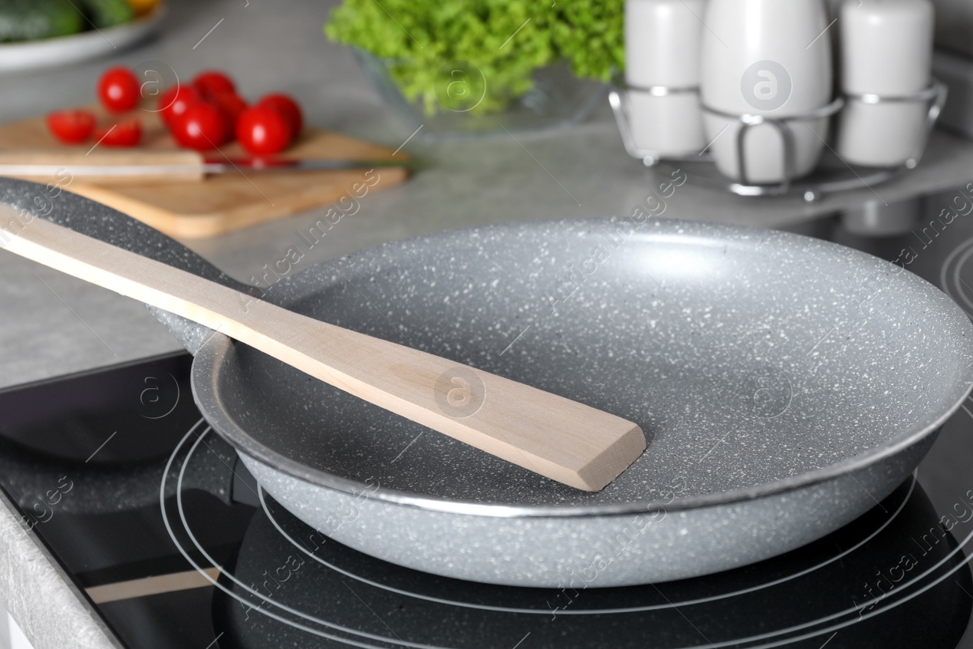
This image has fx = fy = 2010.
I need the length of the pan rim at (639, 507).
26.2 cm.
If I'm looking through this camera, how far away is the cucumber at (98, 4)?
131.6 cm.
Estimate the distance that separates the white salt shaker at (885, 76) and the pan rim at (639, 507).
40.0 cm.
